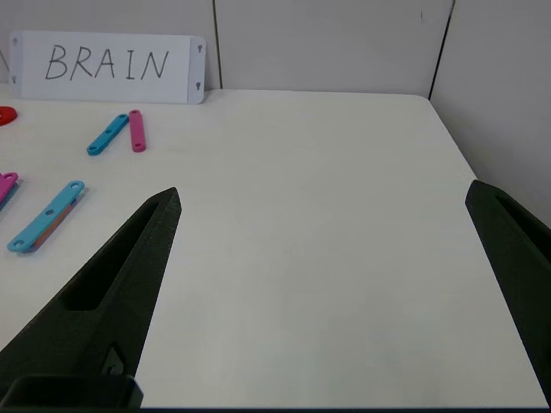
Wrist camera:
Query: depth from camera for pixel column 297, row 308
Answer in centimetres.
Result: Looks like 32cm.
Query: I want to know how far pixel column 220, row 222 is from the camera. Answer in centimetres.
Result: Its depth is about 42cm.
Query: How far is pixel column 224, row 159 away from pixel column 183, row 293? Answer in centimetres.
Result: They're about 23cm apart.
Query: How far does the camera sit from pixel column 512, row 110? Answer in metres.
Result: 0.50m from the camera.
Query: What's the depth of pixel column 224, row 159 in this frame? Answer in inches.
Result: Approximately 20in.
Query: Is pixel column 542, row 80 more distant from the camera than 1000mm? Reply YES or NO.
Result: NO
